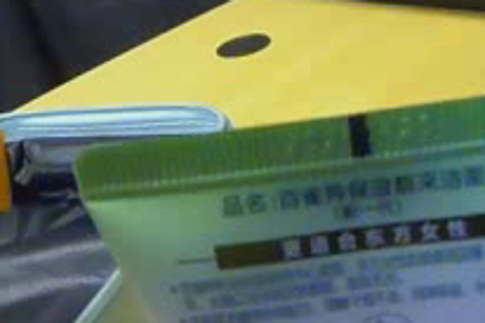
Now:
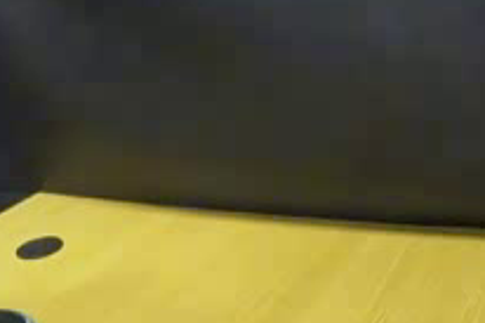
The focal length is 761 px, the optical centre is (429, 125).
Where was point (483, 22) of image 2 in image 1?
out of view
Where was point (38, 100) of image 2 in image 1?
out of view
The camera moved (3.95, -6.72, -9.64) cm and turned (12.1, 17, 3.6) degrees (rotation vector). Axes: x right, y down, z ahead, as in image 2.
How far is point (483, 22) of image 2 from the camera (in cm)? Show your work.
Match in image 1: out of view, so can't triangulate
Estimated depth ≈ 65.7 cm
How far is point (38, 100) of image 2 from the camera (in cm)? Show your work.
Match in image 1: out of view, so can't triangulate
Estimated depth ≈ 79.5 cm
